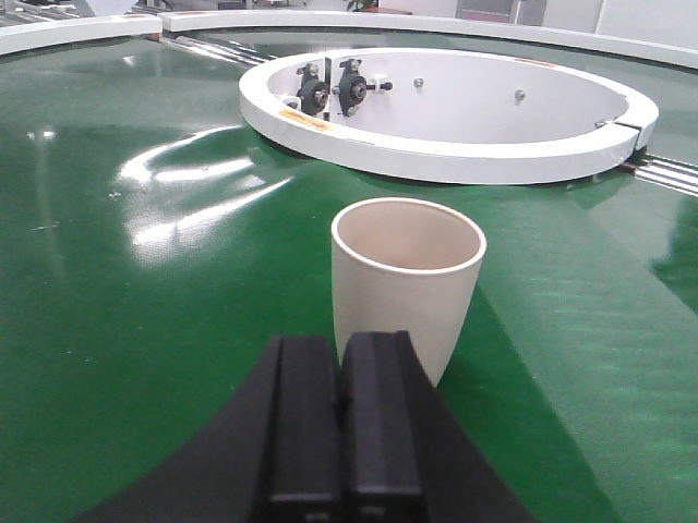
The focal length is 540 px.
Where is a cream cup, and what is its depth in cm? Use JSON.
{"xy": [406, 281], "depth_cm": 24.5}
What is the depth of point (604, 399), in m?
0.32
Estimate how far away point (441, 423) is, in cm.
8.9
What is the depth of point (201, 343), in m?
0.34
